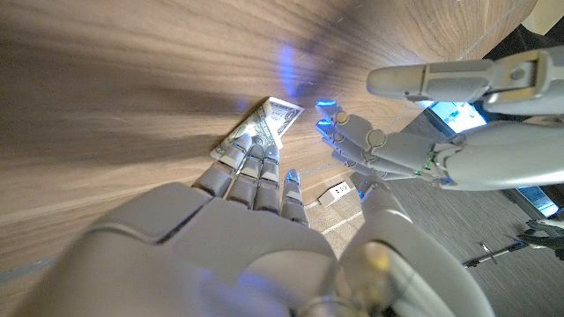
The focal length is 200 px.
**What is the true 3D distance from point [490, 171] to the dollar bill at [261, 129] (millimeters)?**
156 millimeters

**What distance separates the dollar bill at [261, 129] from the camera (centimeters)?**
16.7 centimeters

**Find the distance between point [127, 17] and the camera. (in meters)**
0.080 meters

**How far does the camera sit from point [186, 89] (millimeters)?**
118 millimeters

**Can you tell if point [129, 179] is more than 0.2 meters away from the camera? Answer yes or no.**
no

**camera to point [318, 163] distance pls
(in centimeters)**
39.6 centimeters

